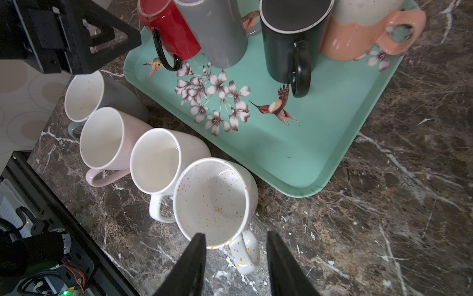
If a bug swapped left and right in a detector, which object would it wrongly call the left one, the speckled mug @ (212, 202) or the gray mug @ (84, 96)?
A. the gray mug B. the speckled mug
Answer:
B
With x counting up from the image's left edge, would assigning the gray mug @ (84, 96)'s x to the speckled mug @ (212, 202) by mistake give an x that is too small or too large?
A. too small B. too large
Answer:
A
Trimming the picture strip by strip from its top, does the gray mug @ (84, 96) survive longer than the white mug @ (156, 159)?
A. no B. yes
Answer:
A
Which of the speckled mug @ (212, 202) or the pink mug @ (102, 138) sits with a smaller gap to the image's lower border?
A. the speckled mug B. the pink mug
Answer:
A
